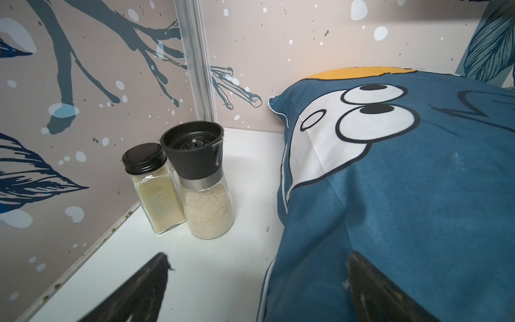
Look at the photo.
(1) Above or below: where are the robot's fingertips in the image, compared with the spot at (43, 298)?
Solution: above
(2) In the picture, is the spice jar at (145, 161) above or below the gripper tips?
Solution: above
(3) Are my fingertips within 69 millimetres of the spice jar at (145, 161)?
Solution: no
